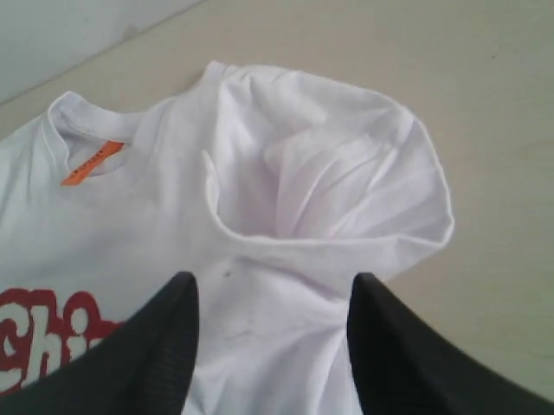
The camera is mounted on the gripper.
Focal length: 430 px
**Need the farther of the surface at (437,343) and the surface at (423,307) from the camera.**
surface at (423,307)

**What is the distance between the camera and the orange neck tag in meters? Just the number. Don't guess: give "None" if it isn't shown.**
0.33

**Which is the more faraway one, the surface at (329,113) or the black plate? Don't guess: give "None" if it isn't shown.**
None

